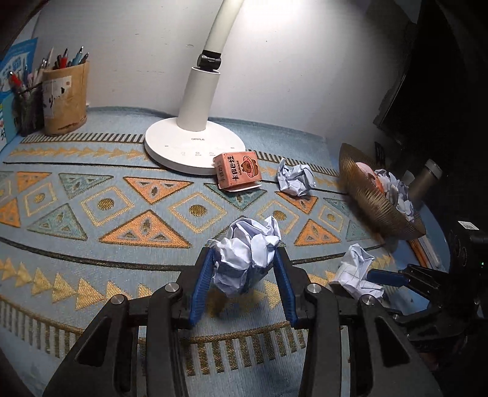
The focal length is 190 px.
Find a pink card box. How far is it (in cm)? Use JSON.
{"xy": [238, 170], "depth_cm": 22.2}
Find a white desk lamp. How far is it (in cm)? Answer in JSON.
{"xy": [195, 146], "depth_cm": 24.7}
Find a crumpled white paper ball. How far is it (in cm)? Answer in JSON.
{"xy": [247, 253], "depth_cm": 10.3}
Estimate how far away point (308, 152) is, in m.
0.415
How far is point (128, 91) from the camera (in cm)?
26.0
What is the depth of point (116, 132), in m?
0.241
